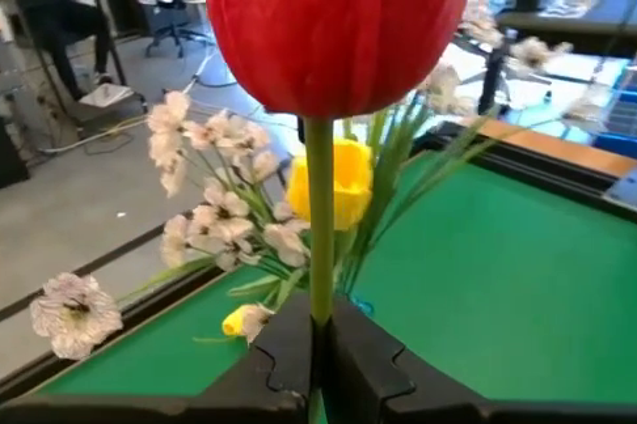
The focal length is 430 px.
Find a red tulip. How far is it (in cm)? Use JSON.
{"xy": [334, 53], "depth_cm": 6.1}
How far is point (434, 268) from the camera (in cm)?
55.4
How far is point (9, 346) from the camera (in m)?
1.710
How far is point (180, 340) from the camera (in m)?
0.502
